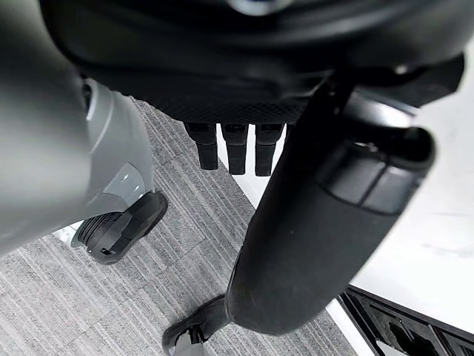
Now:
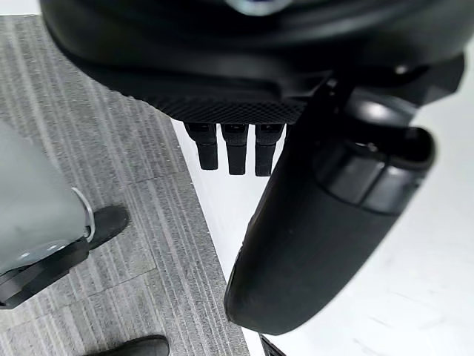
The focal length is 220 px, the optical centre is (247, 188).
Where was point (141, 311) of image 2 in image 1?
[205, 277]
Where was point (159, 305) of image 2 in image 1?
[219, 269]
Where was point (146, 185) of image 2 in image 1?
[171, 165]
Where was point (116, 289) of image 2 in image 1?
[177, 264]
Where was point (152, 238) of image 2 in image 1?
[194, 212]
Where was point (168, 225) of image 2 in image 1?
[204, 197]
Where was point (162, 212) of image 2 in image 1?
[194, 186]
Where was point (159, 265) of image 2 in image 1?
[207, 235]
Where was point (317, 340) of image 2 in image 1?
[382, 260]
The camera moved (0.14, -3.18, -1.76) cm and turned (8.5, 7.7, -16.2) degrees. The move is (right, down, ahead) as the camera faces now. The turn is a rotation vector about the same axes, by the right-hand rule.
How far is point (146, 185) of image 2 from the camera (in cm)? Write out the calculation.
In image 1: (171, 165)
Lens distortion: small
Without the rotation = (171, 165) rotated by (-8.5, -7.7, 16.2) degrees = (143, 172)
Disparity in y = 172 − 185 = -13 px
Pixels from centre = 172 − 188 = -16 px
Depth = (focal length × move down − pixels from centre × move ahead) ÷ disparity = (220 × (-3.18) − (-16) × (-1.76)) ÷ (-13) = (-699.6 − 28.16) ÷ (-13) = -727.76 ÷ (-13) = 56.0 cm
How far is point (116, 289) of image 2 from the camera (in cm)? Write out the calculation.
In image 1: (177, 264)
Lens distortion: small
Without the rotation = (177, 264) rotated by (-8.5, -7.7, 16.2) degrees = (111, 278)
Disparity in y = 278 − 289 = -11 px
Pixels from centre = 278 − 188 = 90 px
Depth = (focal length × move down − pixels from centre × move ahead) ÷ disparity = (220 × (-3.18) − 90 × (-1.76)) ÷ (-11) = (-699.6 − (-158.4)) ÷ (-11) = -541.2 ÷ (-11) = 49.2 cm
